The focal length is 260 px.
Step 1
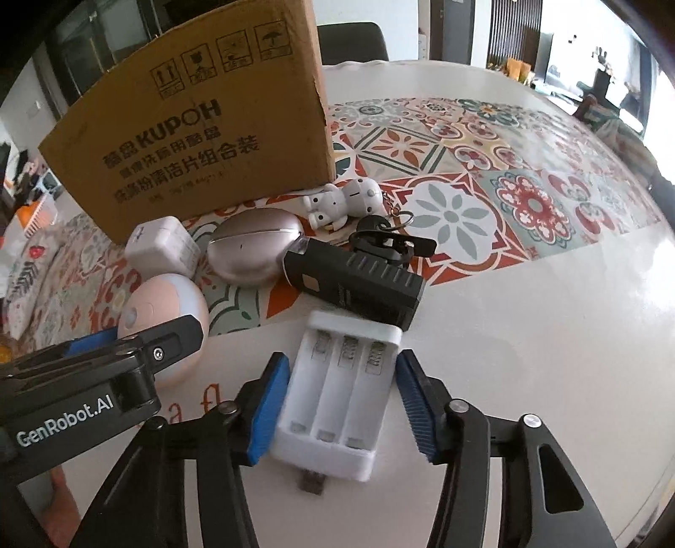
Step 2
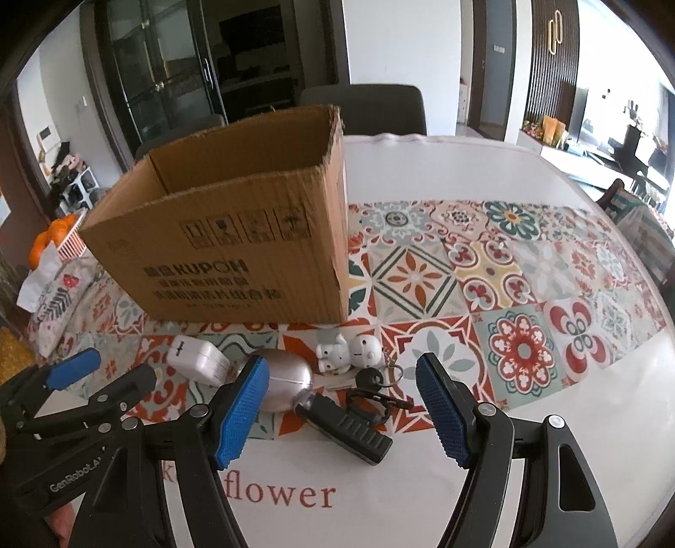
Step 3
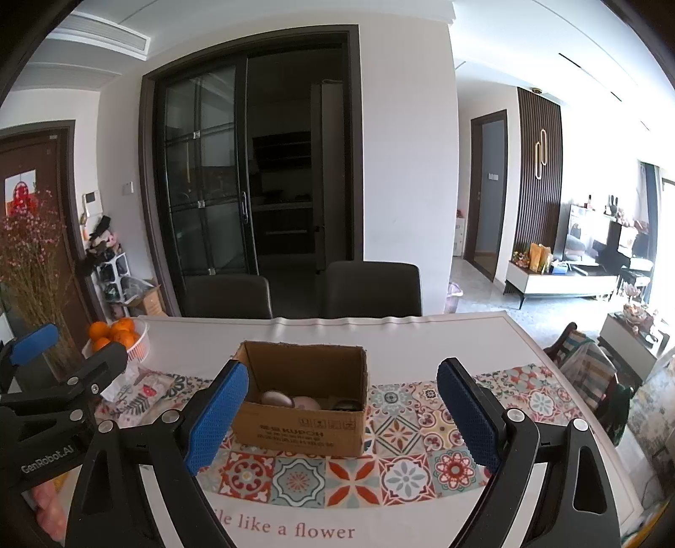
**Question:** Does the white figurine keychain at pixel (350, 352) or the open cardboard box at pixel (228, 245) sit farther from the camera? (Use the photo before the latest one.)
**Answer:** It would be the white figurine keychain.

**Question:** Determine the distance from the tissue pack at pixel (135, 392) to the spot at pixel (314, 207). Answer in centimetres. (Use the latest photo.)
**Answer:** 158.5 centimetres or so.

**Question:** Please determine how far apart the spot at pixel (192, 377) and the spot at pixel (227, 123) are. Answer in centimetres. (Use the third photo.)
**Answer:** My estimate is 157.9 centimetres.

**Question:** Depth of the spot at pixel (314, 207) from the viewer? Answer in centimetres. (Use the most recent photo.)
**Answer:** It's 175.4 centimetres away.

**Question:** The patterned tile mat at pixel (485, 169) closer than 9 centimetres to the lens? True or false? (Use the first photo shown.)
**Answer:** false

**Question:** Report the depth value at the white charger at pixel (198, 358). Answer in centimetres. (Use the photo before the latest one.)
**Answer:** Estimated at 17.7 centimetres.

